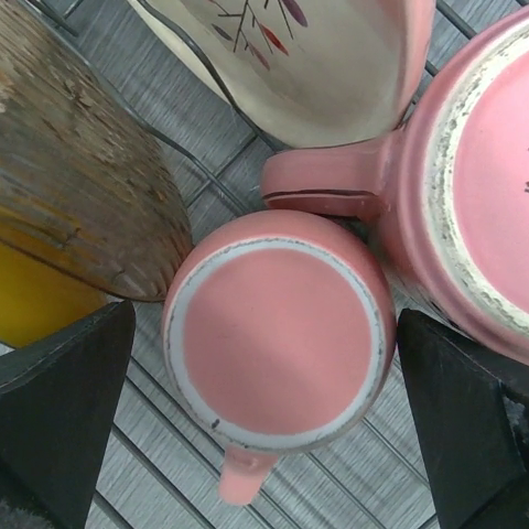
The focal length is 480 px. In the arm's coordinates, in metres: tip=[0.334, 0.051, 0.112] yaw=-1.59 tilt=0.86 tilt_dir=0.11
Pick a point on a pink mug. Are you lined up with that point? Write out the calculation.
Pink mug: pixel (280, 316)
Spot straight below the gripper: (261, 319)
Gap right in the picture ≈ 0.009 m
Gap up in the picture ≈ 0.004 m
Picture right, in the arm's axes = (cos(yaw), sin(yaw)) = (cos(-1.59), sin(-1.59)) = (-0.019, -1.000)
Picture up, in the arm's axes = (-sin(yaw), cos(yaw)) = (1.000, -0.019)
Move = gap right · picture right + gap up · picture up = 0.009 · (-0.019, -1.000) + 0.004 · (1.000, -0.019) = (0.004, -0.009) m
Target = tip + move = (0.334, 0.051) + (0.004, -0.009) = (0.338, 0.042) m
Distance to move = √(0.004² + (-0.009)²) = 0.010 m
Lined up (within 0.02 m)? 0.010 < 0.02, so yes
